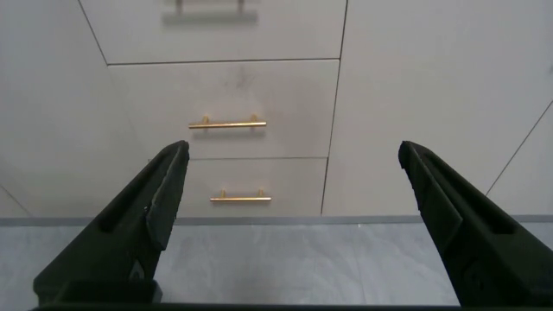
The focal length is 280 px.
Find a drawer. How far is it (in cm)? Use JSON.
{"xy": [292, 30], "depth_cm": 45.8}
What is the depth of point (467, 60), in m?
0.489
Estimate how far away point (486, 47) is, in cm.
47.3
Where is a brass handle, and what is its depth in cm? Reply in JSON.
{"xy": [254, 123], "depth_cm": 57.0}
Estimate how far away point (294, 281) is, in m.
0.714
